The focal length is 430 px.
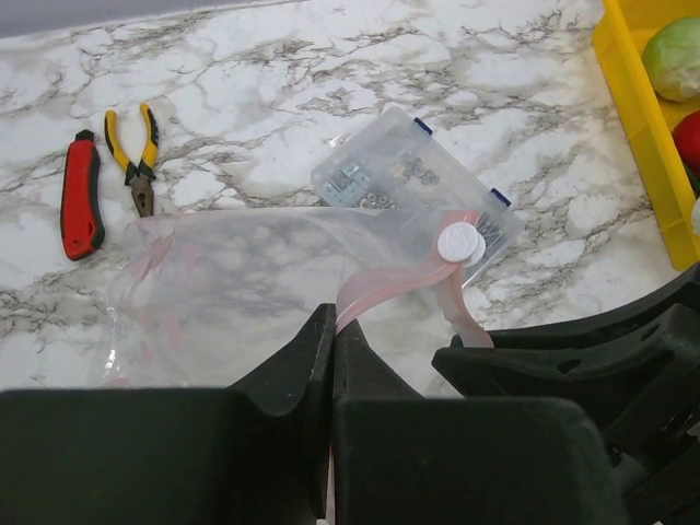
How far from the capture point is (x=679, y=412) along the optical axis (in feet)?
0.42

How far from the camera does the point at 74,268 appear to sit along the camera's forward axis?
45.3 centimetres

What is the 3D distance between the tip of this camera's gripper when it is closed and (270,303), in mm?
318

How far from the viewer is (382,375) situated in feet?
0.29

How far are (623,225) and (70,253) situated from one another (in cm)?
62.0

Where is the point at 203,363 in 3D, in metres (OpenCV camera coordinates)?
(-0.151, 0.097, 0.434)

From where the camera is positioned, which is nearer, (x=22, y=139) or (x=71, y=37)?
(x=22, y=139)

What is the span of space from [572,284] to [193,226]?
0.43 meters

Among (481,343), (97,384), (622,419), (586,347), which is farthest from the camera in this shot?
(97,384)

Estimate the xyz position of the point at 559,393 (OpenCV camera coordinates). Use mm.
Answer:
(80, 49, 165)

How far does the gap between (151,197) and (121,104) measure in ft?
0.45

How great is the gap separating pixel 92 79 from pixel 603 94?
651mm

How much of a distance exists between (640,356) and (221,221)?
42.7cm

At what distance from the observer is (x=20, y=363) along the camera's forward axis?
1.389 feet

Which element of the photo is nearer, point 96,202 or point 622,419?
point 622,419

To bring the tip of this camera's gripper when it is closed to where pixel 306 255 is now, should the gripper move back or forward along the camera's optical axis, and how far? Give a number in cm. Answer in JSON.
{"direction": "forward", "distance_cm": 32.3}

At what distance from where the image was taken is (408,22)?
573 millimetres

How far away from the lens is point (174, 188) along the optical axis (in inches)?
19.12

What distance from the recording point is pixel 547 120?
0.54 meters

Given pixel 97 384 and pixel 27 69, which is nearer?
pixel 97 384

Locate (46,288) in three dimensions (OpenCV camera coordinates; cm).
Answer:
(-32.2, 2.1, 44.5)

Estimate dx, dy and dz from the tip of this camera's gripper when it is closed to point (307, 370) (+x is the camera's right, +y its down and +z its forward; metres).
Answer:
(-0.003, 0.003, -0.059)

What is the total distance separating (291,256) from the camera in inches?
18.55

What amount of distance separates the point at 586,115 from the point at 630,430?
52.3cm

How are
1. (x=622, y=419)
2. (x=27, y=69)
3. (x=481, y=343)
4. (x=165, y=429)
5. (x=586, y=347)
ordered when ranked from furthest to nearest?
(x=27, y=69)
(x=481, y=343)
(x=586, y=347)
(x=622, y=419)
(x=165, y=429)

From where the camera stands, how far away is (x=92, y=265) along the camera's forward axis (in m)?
0.46

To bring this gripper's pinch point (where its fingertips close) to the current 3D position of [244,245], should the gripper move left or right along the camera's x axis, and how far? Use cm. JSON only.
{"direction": "left", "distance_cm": 11.3}
